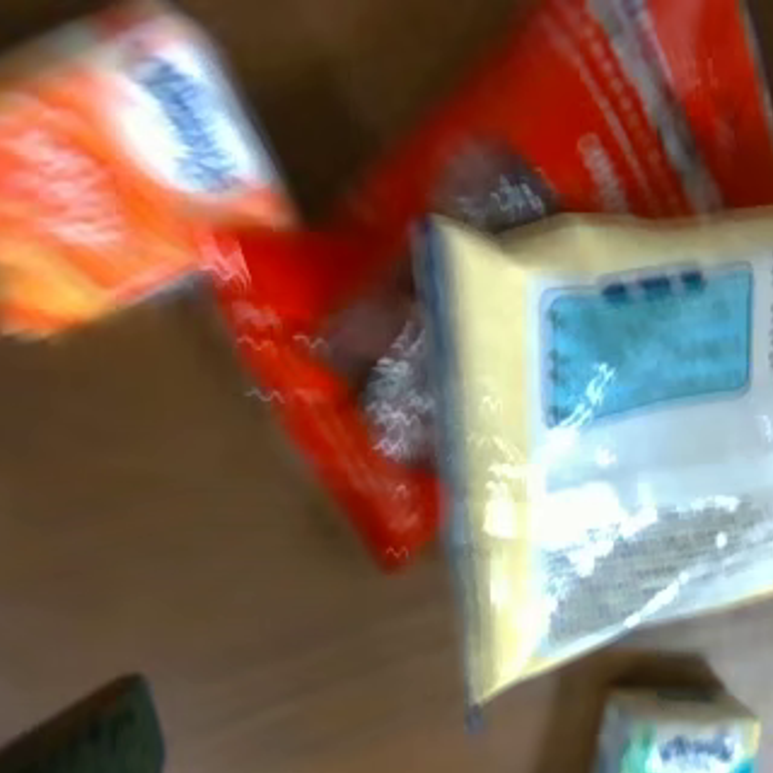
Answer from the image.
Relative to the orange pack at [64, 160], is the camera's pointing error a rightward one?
yes
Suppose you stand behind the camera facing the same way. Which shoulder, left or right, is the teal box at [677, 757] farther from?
left
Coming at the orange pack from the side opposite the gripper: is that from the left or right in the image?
left
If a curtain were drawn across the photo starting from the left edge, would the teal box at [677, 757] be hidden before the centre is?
no
